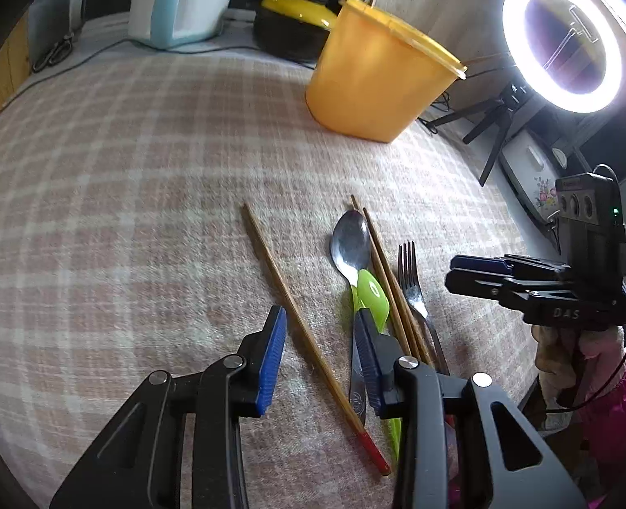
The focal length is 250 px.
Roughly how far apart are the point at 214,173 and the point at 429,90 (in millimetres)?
222

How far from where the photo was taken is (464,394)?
60 millimetres

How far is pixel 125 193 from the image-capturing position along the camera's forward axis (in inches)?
5.64

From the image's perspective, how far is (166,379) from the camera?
0.211ft

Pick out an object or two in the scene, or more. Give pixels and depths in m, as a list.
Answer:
- yellow container [374,73]: 0.179 m
- checked counter [134,196]: 0.145 m

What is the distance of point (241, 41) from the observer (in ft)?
0.960

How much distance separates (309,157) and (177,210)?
0.419ft

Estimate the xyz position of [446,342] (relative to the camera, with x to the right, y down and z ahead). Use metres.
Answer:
(0.122, 0.081, 0.197)

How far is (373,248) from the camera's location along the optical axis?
0.199 m

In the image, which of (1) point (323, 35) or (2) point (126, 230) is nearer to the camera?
(2) point (126, 230)

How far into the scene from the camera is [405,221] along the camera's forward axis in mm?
239

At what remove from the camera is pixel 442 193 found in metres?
0.295

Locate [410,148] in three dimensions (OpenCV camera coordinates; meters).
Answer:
(0.136, -0.149, 0.313)

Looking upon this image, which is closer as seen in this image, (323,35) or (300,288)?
(300,288)

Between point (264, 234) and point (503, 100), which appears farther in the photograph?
point (503, 100)

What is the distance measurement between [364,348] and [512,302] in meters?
0.124

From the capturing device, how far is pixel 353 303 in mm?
177

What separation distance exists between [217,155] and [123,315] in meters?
0.140
